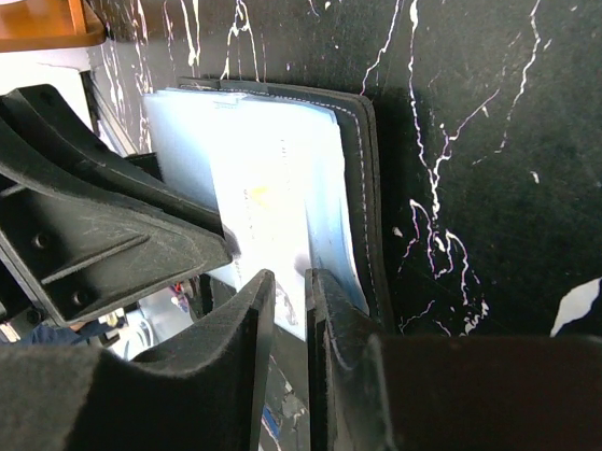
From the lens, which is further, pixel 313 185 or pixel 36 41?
pixel 36 41

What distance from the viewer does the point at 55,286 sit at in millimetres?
183

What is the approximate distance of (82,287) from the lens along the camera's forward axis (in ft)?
0.633

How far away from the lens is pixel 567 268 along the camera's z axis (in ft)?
0.258

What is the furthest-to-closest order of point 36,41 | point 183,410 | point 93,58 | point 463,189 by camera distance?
point 93,58 → point 36,41 → point 463,189 → point 183,410

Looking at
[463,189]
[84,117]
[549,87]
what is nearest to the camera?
[549,87]

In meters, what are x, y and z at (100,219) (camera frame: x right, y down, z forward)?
(-0.084, -0.003, 0.179)

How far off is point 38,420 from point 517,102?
8.5cm

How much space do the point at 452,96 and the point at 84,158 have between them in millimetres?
164

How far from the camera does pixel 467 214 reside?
0.312 ft

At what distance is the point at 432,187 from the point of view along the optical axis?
10.2 cm

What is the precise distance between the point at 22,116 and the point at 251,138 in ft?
0.371

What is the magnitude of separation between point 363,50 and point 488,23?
0.122 ft

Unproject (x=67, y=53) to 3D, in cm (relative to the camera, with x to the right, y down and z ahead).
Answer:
(-29.2, -21.5, 53.4)

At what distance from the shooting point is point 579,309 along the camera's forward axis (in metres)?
0.078

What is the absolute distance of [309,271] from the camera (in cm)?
14.6

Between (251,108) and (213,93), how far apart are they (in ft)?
0.124

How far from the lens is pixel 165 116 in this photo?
0.672ft

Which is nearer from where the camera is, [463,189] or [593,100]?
[593,100]

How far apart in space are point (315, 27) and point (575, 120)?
0.080 m

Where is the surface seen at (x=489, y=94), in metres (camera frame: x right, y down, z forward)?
(0.037, -0.026, 0.083)

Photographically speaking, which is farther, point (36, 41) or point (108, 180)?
point (36, 41)

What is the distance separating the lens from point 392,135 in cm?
10.9
